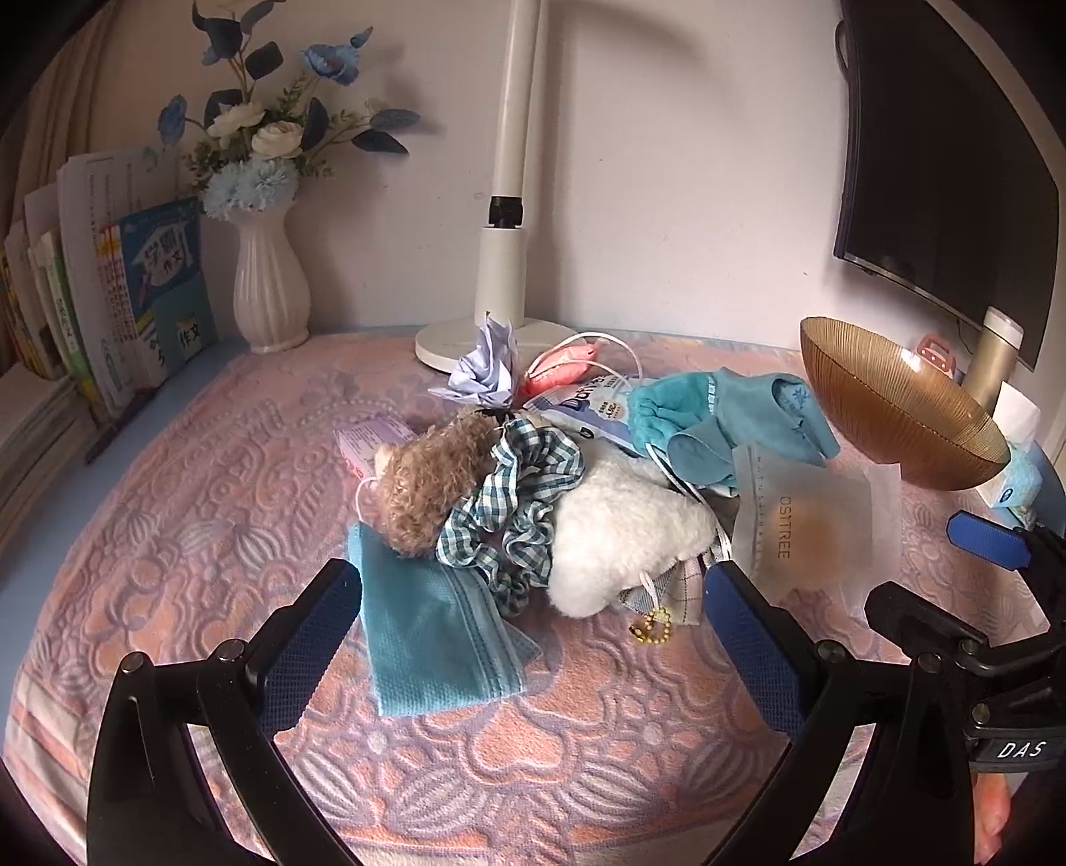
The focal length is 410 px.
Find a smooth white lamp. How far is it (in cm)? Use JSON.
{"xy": [442, 344], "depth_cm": 33.8}
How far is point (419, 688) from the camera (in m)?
0.104
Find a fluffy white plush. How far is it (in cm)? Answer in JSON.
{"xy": [623, 524], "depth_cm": 15.1}
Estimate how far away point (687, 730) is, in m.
0.117
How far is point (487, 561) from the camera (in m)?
0.153
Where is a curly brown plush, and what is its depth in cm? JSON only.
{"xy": [427, 473], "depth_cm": 15.1}
